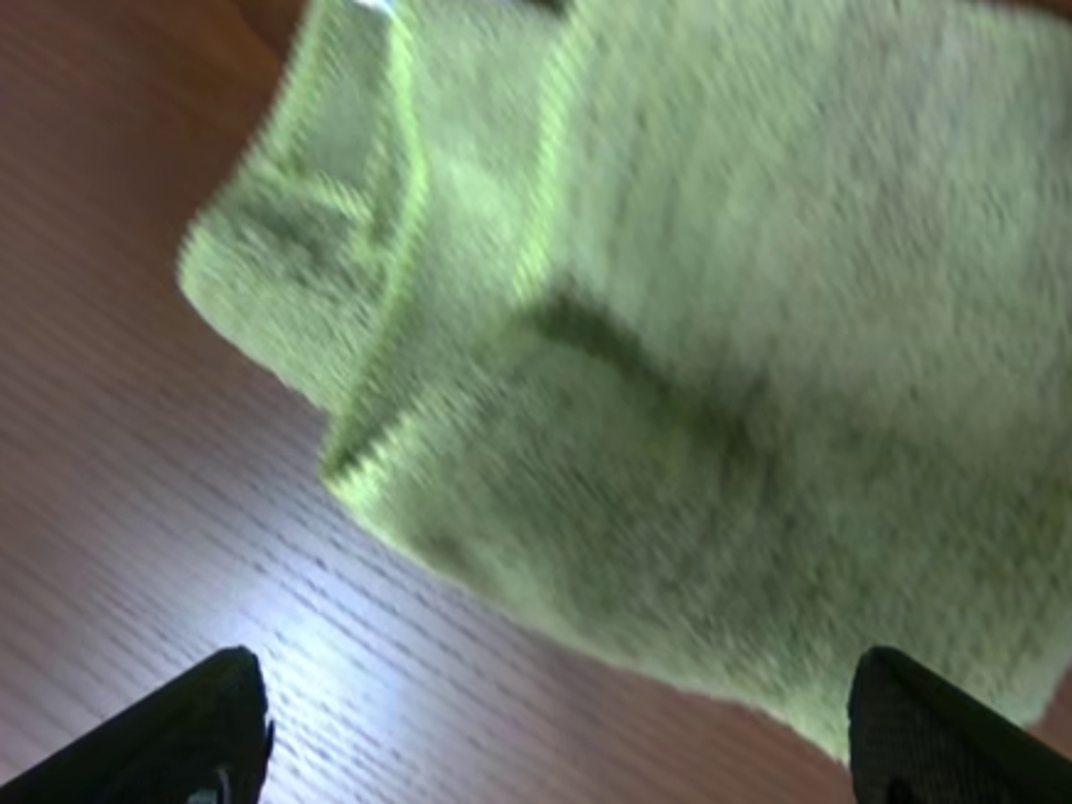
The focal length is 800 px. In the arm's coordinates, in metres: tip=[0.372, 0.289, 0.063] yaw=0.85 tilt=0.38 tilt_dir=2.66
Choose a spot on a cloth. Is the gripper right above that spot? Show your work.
Cloth: pixel (775, 286)
Spot straight below the gripper: (562, 637)
Error right in the picture ≈ 0.033 m
Error up in the picture ≈ 0.055 m
Picture right, in the arm's axes = (cos(yaw), sin(yaw)) = (cos(0.85), sin(0.85)) = (0.660, 0.751)
Picture up, in the arm's axes = (-sin(yaw), cos(yaw)) = (-0.751, 0.660)
Move = error right · picture right + error up · picture up = 0.033 · (0.660, 0.751) + 0.055 · (-0.751, 0.660) = (-0.020, 0.061) m
Target = tip + move = (0.372, 0.289) + (-0.020, 0.061) = (0.352, 0.350) m
Length of the move = √((-0.020)² + 0.061²) = 0.064 m
Lined up (within 0.02 m)? 0.064 ≥ 0.02, so no
